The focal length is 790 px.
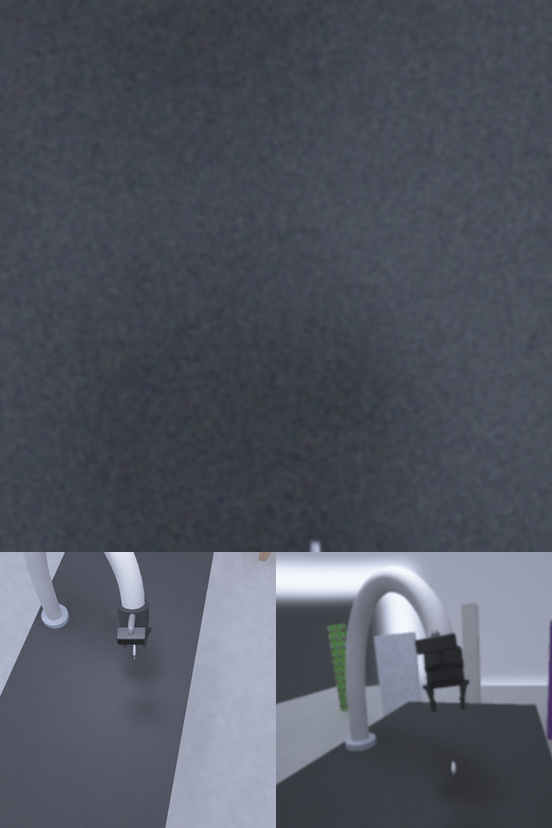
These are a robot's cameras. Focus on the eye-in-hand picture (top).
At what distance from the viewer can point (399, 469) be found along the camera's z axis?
260 mm

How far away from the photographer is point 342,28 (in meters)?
0.26

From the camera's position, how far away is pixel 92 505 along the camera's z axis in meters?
0.27

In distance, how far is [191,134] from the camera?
267mm

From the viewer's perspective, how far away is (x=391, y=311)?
0.856ft

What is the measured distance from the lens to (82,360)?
268 mm

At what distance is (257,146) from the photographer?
26.5 centimetres

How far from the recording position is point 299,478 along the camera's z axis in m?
0.26

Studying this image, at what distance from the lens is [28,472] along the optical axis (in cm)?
26.9
